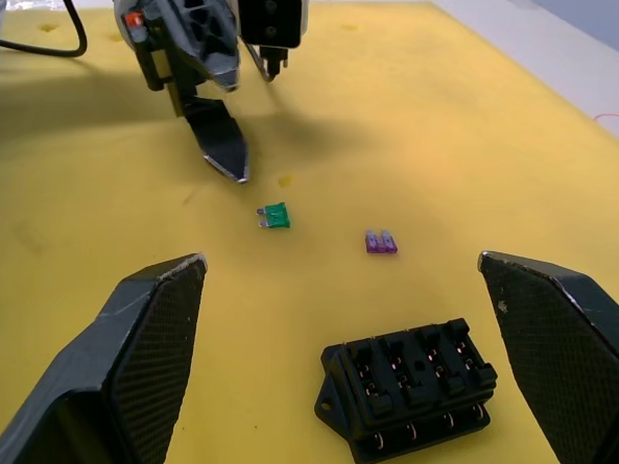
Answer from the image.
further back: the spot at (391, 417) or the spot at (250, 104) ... The spot at (250, 104).
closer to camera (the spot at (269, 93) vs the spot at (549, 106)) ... The spot at (269, 93).
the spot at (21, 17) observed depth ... 0.375 m.
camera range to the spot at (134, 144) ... 0.275 m.
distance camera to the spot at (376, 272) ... 0.235 m.
